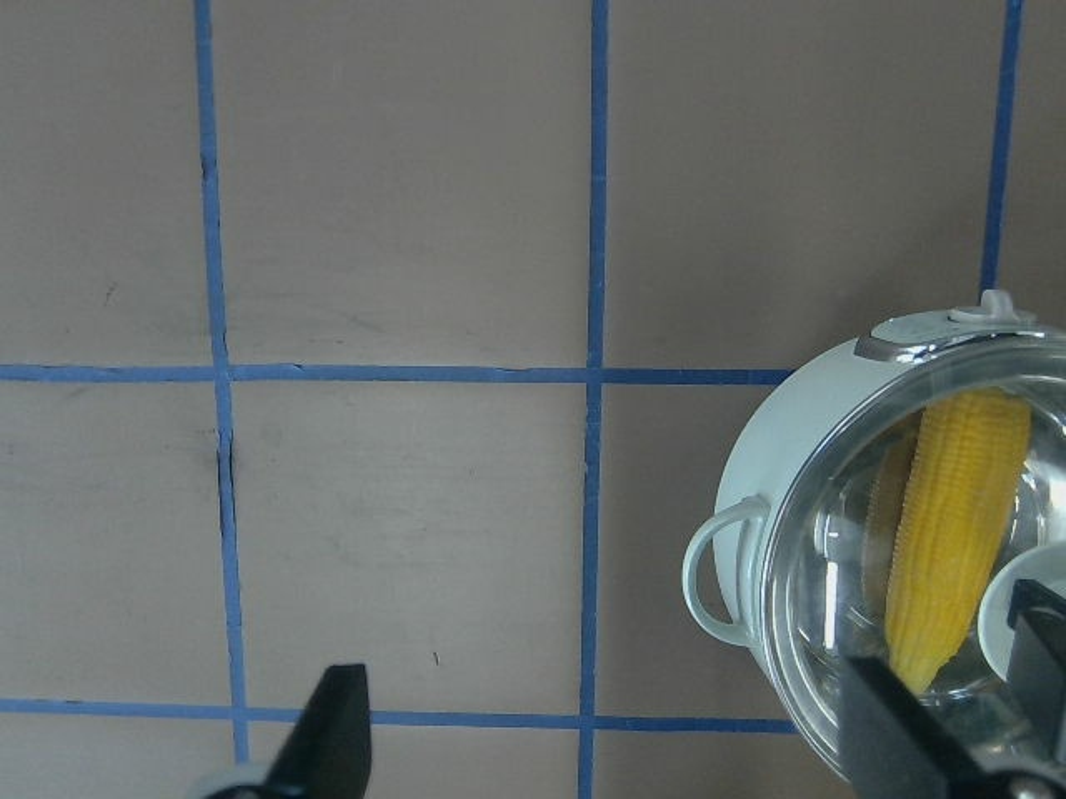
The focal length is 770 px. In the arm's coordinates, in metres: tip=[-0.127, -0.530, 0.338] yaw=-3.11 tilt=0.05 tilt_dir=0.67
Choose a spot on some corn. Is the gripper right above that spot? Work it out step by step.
Corn: at (971, 450)
Spot straight below the gripper: (578, 419)
Gap right in the picture ≈ 0.200 m
Gap up in the picture ≈ -0.001 m
Picture right, in the arm's axes = (cos(yaw), sin(yaw)) = (cos(-3.11), sin(-3.11)) = (-1.000, -0.032)
Picture up, in the arm's axes = (-sin(yaw), cos(yaw)) = (0.032, -1.000)
Move = gap right * picture right + gap up * picture up = 0.200 * (-1.000, -0.032) + (-0.001) * (0.032, -1.000) = (-0.200, -0.005) m
Target = tip + move = (-0.127, -0.530) + (-0.200, -0.005) = (-0.327, -0.535) m
Length of the move = sqrt((-0.200)^2 + (-0.005)^2) = 0.200 m
Lined up (within 0.02 m)? 0.200 >= 0.02, so no
